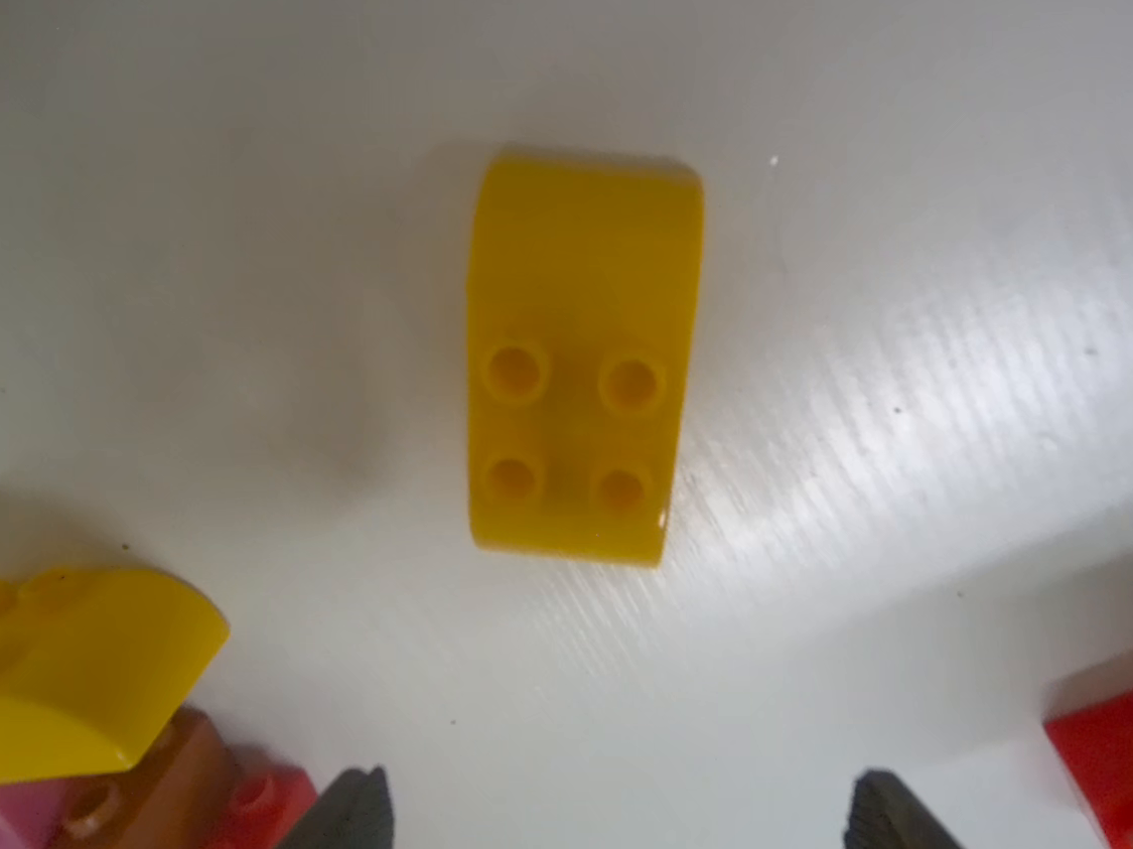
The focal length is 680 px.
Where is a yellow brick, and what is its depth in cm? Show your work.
Pixel: (585, 354)
Edges: (467, 344), (688, 369)
Apparent size = sqrt((688 - 467)**2 + (369 - 344)**2) = 222 px
Physical size ~ 3.1 cm
Distance = focal length * physical size / apparent size = 680 * 3.1 / 222 = 9.5 cm
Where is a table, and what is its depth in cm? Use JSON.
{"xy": [74, 134], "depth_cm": 10.3}
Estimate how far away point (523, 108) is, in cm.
9.9
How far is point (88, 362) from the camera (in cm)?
11.8
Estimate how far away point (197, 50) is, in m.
0.10
